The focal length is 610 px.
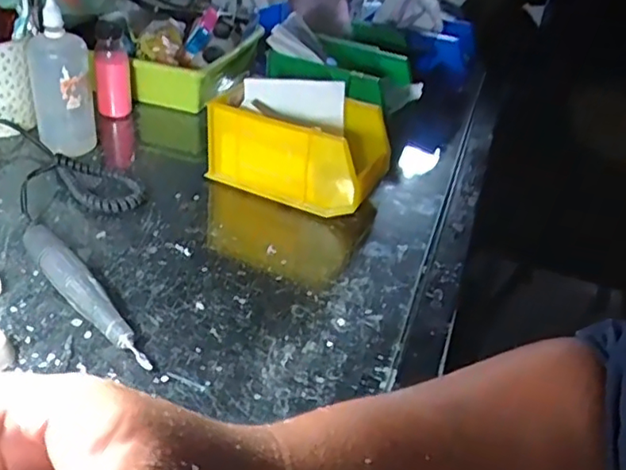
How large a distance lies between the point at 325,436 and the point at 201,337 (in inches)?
7.83

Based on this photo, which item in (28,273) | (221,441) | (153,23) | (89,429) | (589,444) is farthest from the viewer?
(153,23)

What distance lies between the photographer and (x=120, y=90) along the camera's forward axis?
2.408 feet

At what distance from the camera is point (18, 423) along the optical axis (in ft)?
0.761

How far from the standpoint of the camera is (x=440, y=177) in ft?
2.304

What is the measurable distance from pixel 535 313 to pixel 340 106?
0.856 m

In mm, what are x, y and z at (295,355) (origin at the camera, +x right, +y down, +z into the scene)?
(-13, 89, 455)

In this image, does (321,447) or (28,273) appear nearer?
(321,447)

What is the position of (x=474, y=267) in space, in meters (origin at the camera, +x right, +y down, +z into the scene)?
(0.306, 0.063, 1.190)

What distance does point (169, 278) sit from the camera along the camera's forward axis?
513 millimetres

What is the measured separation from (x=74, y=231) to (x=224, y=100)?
196 mm

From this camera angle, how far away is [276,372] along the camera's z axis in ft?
1.442

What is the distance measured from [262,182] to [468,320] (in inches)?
31.72

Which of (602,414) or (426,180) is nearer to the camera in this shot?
(602,414)

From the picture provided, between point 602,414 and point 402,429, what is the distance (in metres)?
0.120

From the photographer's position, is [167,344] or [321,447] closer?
[321,447]

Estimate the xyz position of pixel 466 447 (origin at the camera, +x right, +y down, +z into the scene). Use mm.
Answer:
(79, 111, 326)

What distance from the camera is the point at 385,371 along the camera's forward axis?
45.4 cm

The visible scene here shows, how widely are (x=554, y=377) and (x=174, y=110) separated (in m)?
0.576

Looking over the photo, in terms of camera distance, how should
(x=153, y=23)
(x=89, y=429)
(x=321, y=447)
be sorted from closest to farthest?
(x=89, y=429) < (x=321, y=447) < (x=153, y=23)

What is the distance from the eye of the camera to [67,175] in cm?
61.1

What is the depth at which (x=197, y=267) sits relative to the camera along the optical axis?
525 millimetres

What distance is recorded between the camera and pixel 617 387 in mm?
347
